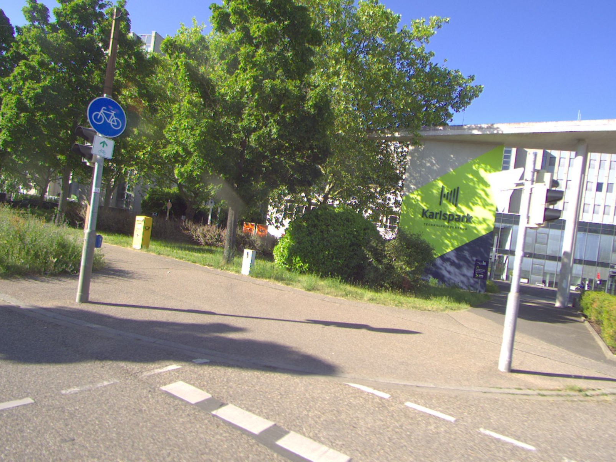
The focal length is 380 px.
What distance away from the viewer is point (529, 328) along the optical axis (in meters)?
10.2

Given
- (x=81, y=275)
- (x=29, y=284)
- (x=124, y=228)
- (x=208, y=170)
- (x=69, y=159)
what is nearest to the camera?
(x=29, y=284)

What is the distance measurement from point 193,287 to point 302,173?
5780mm

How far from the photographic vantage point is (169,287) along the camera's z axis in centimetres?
825

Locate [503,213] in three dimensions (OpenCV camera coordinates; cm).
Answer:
(353, -31, 686)

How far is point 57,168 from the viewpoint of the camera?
19.7 meters

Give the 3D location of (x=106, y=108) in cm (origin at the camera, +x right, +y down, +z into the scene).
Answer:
(-321, -187, 610)

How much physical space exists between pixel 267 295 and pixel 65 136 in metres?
16.9

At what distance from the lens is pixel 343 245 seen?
1427 cm

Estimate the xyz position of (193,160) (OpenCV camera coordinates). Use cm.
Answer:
(-340, -200, 1133)

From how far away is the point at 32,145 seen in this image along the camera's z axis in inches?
706

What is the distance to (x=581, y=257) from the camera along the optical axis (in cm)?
4376

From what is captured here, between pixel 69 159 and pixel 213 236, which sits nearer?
pixel 69 159

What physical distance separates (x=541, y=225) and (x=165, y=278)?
314 inches

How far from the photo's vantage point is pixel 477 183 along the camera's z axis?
20.6 metres

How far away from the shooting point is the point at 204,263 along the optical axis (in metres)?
12.6

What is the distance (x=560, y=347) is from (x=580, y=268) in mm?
43815

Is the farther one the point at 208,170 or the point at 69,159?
the point at 69,159

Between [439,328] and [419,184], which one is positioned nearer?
[439,328]

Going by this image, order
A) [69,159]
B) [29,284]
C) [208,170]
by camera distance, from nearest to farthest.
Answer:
[29,284] → [208,170] → [69,159]

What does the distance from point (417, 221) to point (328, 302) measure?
13615mm

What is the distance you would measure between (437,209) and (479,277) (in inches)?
180

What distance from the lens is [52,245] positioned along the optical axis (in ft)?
27.2
